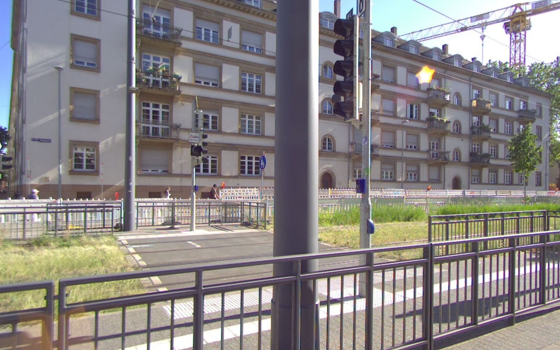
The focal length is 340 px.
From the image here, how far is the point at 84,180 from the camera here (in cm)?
2143

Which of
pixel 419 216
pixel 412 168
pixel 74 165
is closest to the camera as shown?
pixel 419 216

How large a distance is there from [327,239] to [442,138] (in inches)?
1349

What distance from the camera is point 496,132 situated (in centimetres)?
4456

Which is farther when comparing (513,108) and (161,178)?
(513,108)

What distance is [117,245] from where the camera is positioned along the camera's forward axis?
842cm

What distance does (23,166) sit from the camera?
20582 mm

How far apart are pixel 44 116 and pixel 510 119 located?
5226cm

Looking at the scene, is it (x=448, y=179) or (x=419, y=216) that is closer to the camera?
(x=419, y=216)

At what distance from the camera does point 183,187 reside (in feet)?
80.5

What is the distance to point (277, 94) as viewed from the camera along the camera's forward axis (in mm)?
2562

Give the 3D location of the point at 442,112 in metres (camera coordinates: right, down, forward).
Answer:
(18.48, -6.78, 39.09)

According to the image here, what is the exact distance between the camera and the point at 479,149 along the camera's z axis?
4262cm

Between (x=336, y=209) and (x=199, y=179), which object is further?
(x=199, y=179)

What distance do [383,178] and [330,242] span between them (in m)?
26.6

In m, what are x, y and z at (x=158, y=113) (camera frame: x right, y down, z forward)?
(-8.46, -4.10, 23.97)

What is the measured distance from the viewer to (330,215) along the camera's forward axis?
50.1 ft

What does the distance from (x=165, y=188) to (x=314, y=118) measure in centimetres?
2279

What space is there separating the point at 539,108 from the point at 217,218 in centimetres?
5462

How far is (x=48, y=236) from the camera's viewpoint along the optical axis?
9091mm

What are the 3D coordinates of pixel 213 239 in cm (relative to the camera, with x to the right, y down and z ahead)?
(-193, 179, 985)

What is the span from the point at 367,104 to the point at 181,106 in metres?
21.7

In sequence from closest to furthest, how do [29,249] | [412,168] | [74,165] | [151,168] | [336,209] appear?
[29,249] → [336,209] → [151,168] → [74,165] → [412,168]
